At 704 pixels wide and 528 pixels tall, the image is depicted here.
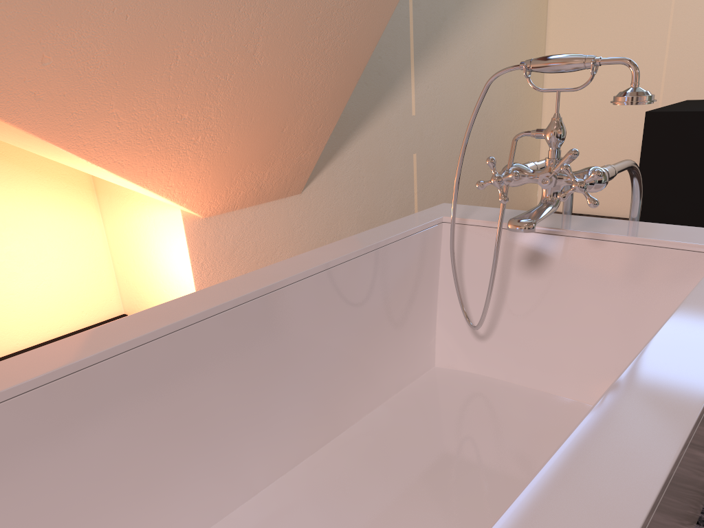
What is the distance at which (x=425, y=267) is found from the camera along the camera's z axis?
1511mm

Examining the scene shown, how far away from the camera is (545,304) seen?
1.40 meters

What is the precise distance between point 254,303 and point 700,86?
3561 mm

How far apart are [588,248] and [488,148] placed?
2.52 metres

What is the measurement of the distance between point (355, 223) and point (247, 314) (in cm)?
181

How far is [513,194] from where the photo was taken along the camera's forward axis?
4107 millimetres

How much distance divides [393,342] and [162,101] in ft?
2.86

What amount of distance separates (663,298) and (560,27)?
10.9ft

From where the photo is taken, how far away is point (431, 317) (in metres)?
1.56

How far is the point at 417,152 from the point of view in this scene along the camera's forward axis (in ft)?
10.3

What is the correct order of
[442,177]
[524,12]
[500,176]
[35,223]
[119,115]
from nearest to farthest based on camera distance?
[500,176] → [119,115] → [35,223] → [442,177] → [524,12]

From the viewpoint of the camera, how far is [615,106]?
3906 millimetres

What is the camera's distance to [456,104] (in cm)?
334

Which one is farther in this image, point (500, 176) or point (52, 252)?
point (52, 252)

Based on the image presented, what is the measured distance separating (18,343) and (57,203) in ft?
1.80

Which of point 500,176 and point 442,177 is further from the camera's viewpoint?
point 442,177

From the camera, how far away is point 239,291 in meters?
1.07

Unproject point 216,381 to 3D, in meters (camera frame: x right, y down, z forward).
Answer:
(-0.23, 0.16, 1.04)

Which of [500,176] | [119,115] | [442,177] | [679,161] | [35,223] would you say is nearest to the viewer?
[500,176]

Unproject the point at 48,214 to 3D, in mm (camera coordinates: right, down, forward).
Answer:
(-1135, -275, 2279)

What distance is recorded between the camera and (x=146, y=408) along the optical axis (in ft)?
3.09

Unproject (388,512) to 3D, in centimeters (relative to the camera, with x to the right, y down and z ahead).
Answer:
(6, 39, 107)

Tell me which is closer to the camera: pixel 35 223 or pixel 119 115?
pixel 119 115
